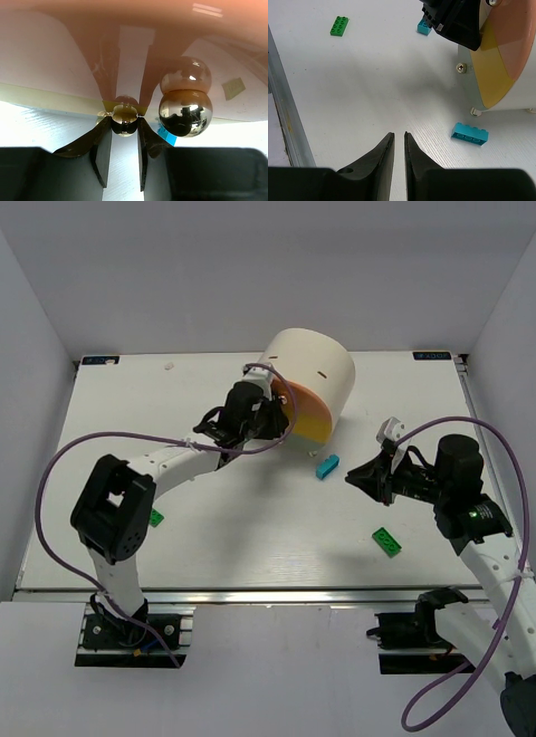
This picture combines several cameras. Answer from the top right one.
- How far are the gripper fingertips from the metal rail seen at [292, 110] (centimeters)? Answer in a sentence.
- The separation between the fingertips and the metal rail seen at [292, 110] measures 35.8 cm.
